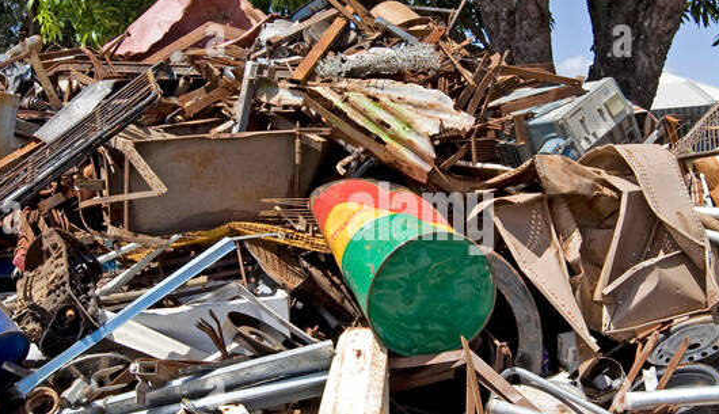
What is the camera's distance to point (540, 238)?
6.12 metres

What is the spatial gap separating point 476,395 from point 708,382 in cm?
114

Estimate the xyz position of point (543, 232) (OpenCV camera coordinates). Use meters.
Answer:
(1.04, 0.15, 6.14)

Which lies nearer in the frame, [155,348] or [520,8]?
[155,348]

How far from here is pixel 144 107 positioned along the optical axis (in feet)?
22.8

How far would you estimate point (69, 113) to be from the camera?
705 centimetres

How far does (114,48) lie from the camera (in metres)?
8.72

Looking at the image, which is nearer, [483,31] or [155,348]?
[155,348]

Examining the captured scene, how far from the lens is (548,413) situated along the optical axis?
17.0 feet

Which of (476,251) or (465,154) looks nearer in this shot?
(476,251)

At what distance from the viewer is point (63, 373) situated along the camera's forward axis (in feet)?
18.8

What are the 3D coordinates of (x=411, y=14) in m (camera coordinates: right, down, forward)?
(0.41, -1.48, 8.56)

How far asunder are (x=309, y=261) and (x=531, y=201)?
4.25ft

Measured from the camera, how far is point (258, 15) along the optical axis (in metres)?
8.88

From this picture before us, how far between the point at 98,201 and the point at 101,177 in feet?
1.47

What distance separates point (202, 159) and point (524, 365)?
2233mm

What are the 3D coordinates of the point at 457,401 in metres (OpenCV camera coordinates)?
(0.55, 1.08, 6.03)

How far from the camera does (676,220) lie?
5.94m

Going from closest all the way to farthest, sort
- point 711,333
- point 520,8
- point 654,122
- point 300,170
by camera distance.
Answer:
point 711,333 → point 300,170 → point 654,122 → point 520,8

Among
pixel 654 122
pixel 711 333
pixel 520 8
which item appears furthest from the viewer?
pixel 520 8

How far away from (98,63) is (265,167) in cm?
184

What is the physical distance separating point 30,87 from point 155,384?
3.21 metres

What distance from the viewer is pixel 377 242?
545 centimetres
